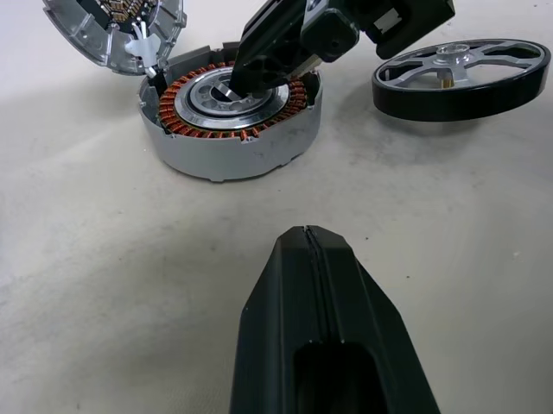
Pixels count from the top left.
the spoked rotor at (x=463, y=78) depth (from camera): 160 millimeters
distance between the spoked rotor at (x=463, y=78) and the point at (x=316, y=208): 95 millimeters
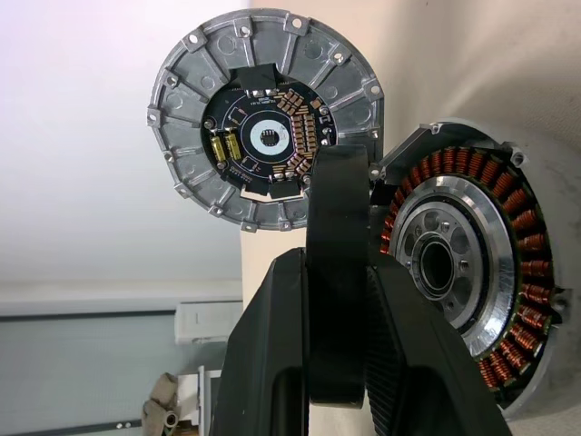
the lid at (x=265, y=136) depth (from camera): 146 millimeters
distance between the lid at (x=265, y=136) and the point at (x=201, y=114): 27 millimeters
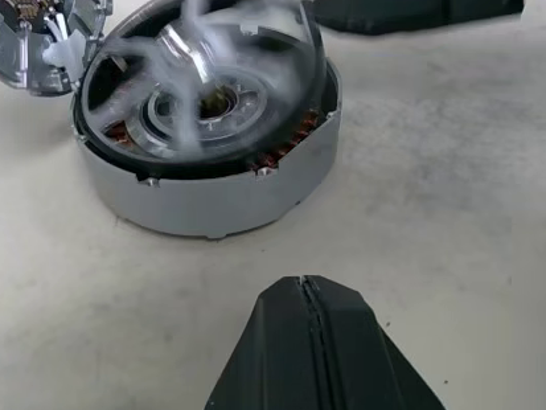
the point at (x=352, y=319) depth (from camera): 75 millimeters
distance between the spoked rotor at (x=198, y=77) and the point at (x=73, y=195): 64 millimeters
